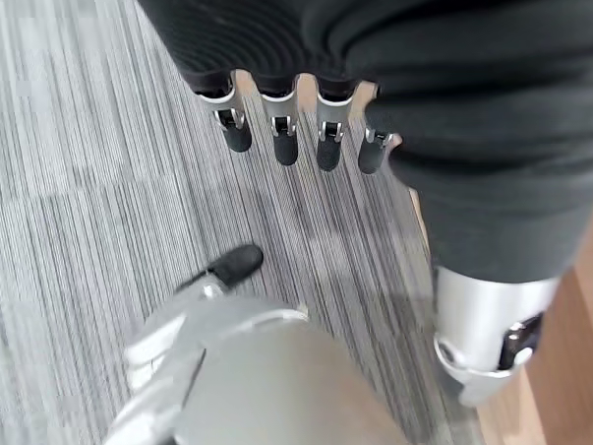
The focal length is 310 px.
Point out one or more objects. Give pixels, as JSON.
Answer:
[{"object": "carpet", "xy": [73, 202]}]

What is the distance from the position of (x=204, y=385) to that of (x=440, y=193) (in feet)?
0.488

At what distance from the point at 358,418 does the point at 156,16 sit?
159mm

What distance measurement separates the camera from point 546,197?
2.12 inches

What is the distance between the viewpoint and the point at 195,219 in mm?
627

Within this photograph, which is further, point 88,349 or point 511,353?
point 88,349

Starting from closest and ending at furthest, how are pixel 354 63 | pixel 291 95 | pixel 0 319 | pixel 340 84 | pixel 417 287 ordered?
pixel 354 63
pixel 340 84
pixel 291 95
pixel 0 319
pixel 417 287

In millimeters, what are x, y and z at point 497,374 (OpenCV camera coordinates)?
(53, 40, 78)

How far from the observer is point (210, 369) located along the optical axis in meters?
0.166

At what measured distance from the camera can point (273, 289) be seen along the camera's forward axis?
631 millimetres

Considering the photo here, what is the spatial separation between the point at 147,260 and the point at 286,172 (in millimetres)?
333

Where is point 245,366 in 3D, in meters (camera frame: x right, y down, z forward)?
(-0.027, 0.076, 0.161)

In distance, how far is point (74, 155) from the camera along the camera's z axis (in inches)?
23.81

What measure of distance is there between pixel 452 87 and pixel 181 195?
631 mm

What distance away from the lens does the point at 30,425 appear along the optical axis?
19.95 inches

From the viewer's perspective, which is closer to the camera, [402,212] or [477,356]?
[477,356]

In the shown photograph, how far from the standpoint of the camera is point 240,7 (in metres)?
0.064

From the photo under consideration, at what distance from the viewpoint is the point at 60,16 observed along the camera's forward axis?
0.653 metres
